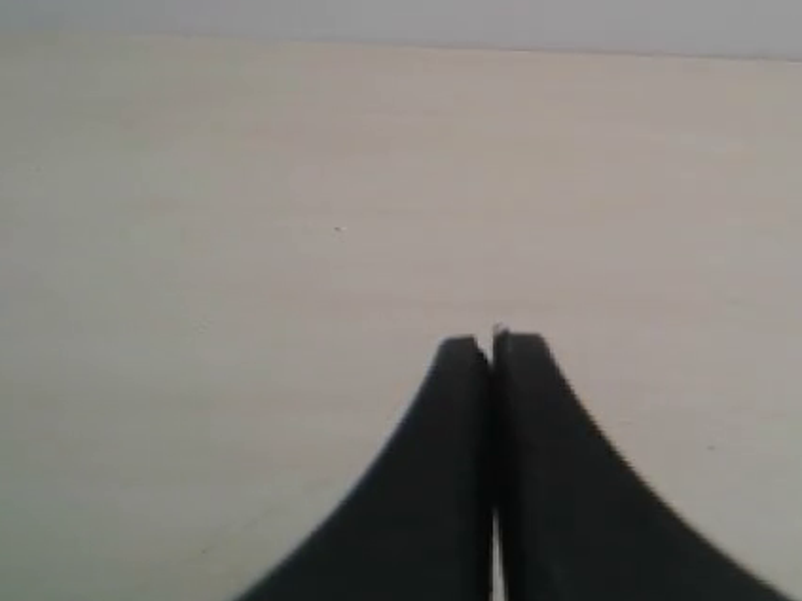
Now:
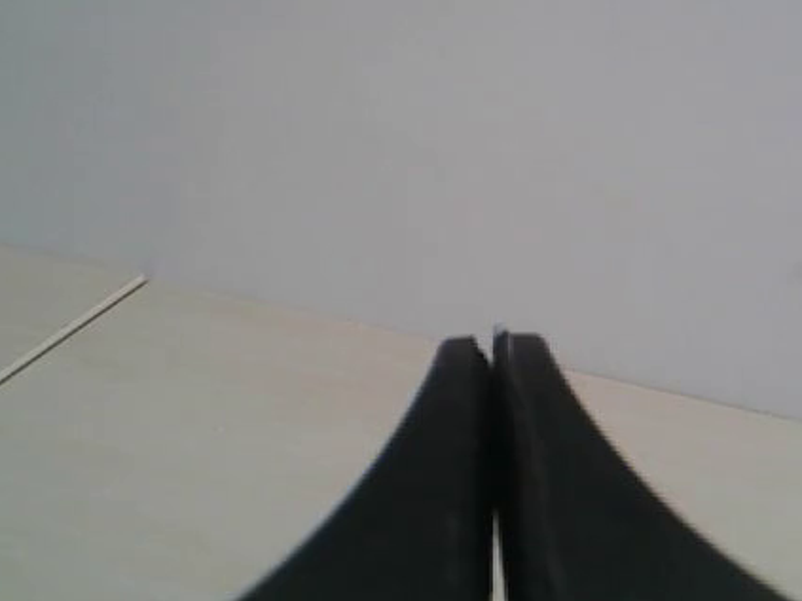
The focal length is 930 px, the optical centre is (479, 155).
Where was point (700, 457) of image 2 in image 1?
[554, 110]
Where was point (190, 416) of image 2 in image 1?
out of view
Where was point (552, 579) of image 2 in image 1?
on the gripper
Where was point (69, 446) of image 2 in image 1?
out of view
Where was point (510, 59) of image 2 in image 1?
out of view
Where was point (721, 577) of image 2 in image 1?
on the gripper
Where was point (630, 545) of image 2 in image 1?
on the gripper
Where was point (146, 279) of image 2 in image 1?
out of view
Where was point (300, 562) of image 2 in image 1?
on the gripper
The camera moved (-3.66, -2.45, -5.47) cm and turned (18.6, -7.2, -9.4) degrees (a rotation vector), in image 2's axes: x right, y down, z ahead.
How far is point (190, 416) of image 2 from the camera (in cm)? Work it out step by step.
In image 1: out of view, so can't triangulate
Estimated depth ≈ 60.0 cm
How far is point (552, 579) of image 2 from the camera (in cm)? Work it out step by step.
In image 1: it moves with the camera, so can't triangulate
Estimated depth ≈ 6.7 cm
